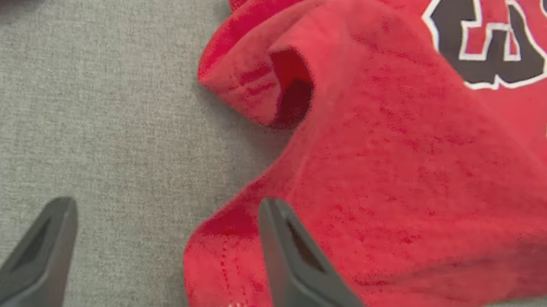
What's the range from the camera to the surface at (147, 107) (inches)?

roughly 6.9 inches

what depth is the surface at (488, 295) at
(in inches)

roughly 6.9 inches

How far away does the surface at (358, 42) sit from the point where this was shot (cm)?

roughly 15.3 centimeters

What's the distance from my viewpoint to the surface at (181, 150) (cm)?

roughly 17.0 centimeters

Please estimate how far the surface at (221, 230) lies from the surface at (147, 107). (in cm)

roughly 6.8 centimeters

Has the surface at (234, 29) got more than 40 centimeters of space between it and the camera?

no

